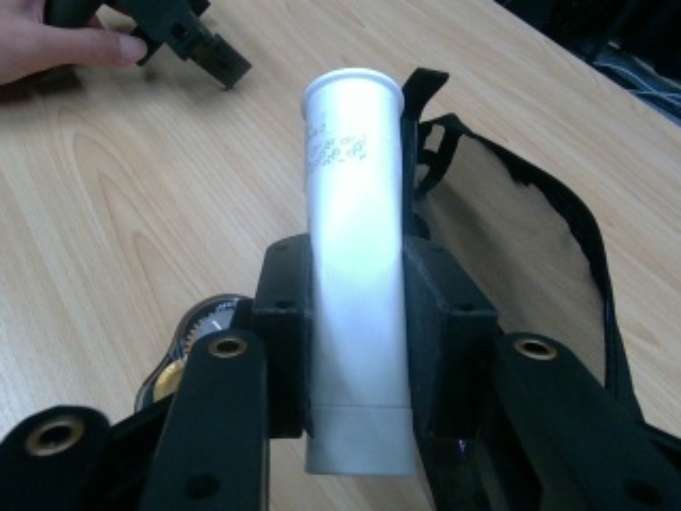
Operator: Let me know the depth of the white tube at x=354, y=245. (in m) Number only.
Robot: 0.099
Operator: Let me know the depth of the spot at pixel x=458, y=211. (in m) Number only.
Robot: 0.313
Operator: Let me know the depth of the spot at pixel x=547, y=299. (in m) Number only.
Robot: 0.285
